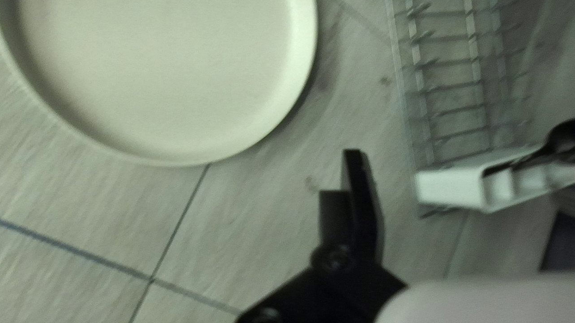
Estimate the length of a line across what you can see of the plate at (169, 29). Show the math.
True size ≈ 23.8 cm
Opposite edges: (6, 48), (315, 48)
Size in the image = 315 - 6 = 309 px
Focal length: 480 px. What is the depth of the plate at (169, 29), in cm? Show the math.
Depth = focal length * true size / size in the image = 480 * 23.8 / 309 = 37.0 cm
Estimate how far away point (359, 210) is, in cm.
12.0
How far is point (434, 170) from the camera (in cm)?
49.8
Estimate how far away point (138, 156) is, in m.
0.368
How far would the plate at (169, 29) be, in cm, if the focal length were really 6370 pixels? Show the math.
Depth = focal length * true size / size in the image = 6370 * 23.8 / 309 = 490.6 cm
